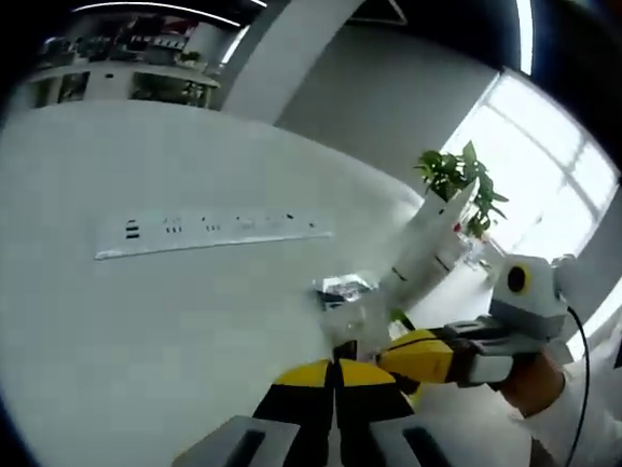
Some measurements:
Estimate how far from the lens the surface at (371, 375) is. Give it in inches.
Answer:
3.2 inches
quick q: the surface at (234, 351) farther from cam than the surface at (457, 397)? Answer yes or no.
Answer:
no
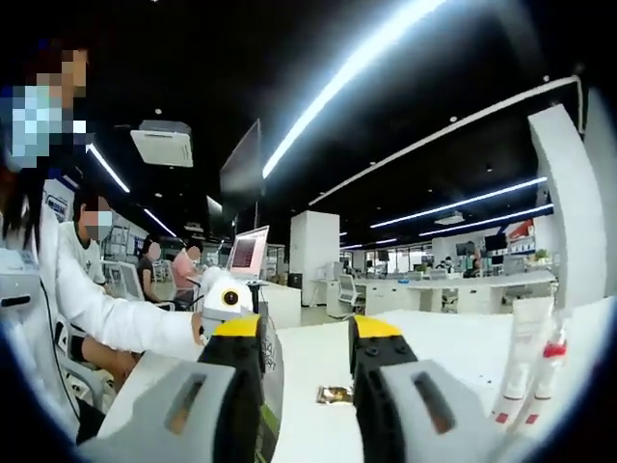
Estimate how far from the lens the surface at (227, 153) is. Give it in inches.
Answer:
113.3 inches
quick q: the surface at (292, 213) farther from cam than the surface at (276, 200)? Answer yes or no.
Answer:
yes
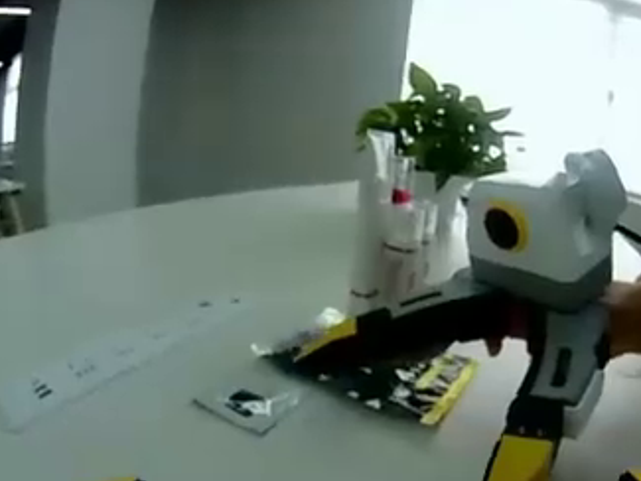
Estimate how far from the lens the surface at (235, 261) is. Give it in inches.
Answer:
21.8 inches
quick q: the surface at (348, 466) farther from cam than the surface at (537, 123)? Answer yes or no.
Answer:
no
